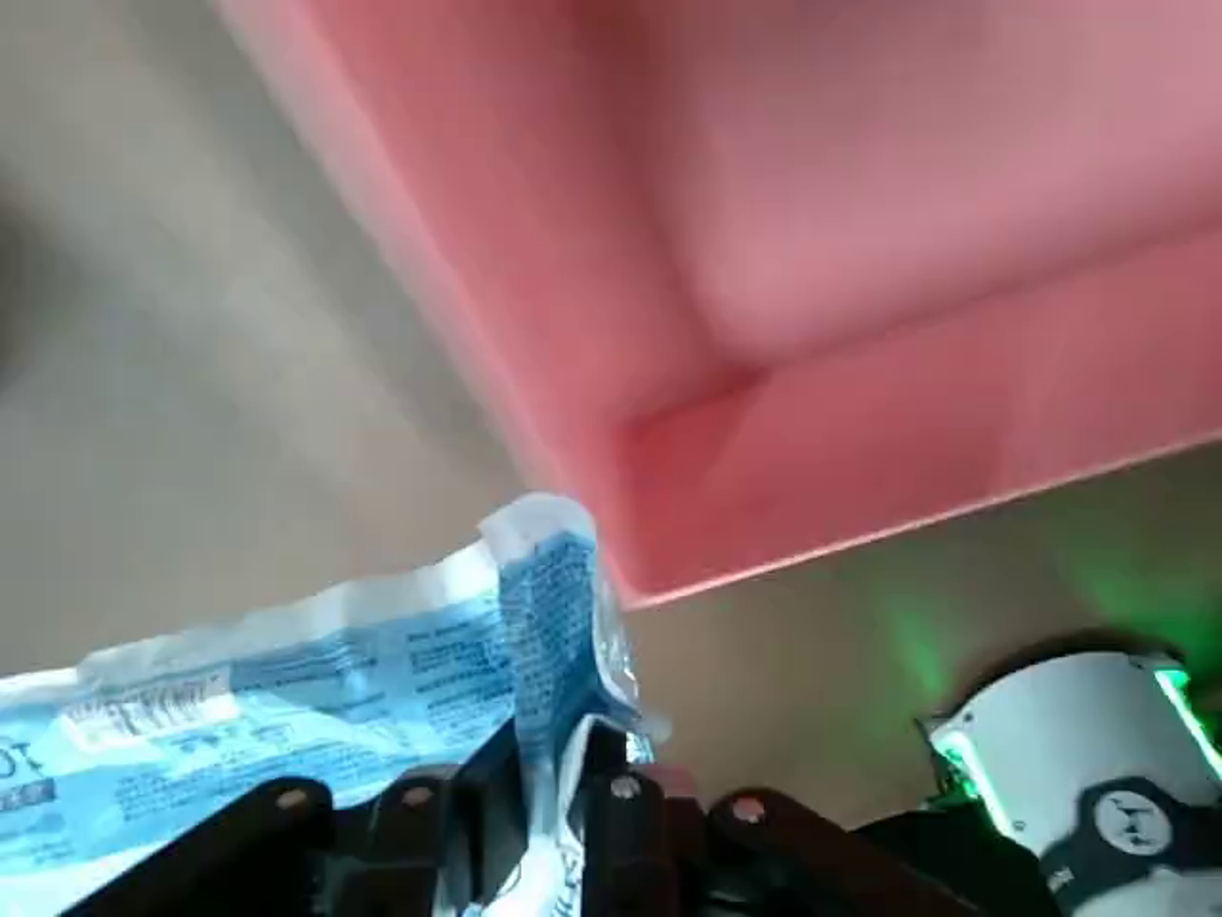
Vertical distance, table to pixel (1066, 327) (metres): 0.03
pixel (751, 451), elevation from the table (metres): 0.05
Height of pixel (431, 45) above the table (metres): 0.02
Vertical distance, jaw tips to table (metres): 0.20
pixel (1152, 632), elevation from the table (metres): 0.00
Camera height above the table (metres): 0.28
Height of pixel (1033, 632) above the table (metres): 0.00
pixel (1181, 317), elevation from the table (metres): 0.05
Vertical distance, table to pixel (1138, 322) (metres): 0.04
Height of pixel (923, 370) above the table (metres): 0.03
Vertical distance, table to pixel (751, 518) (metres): 0.08
